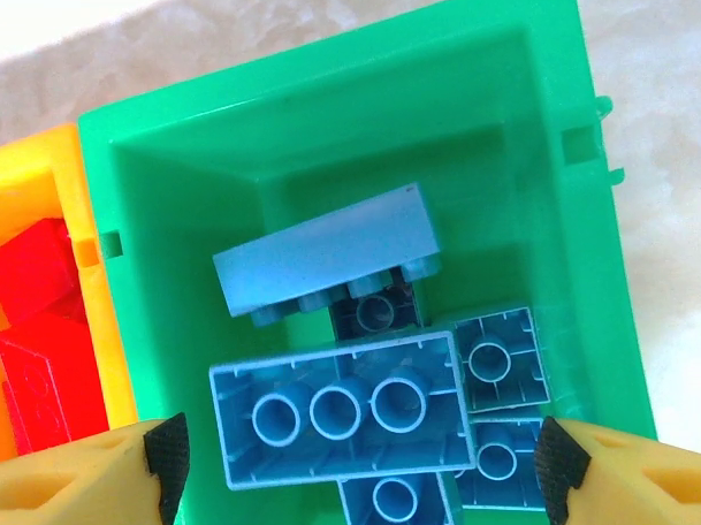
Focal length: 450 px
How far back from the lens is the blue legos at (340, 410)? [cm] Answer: 12 cm
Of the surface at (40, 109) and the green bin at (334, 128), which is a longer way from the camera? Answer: The surface at (40, 109)
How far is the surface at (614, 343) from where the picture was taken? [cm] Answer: 9 cm
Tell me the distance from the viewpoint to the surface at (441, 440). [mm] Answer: 111 mm
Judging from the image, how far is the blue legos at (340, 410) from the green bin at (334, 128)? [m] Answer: 0.08 m
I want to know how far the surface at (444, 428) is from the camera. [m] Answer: 0.11 m
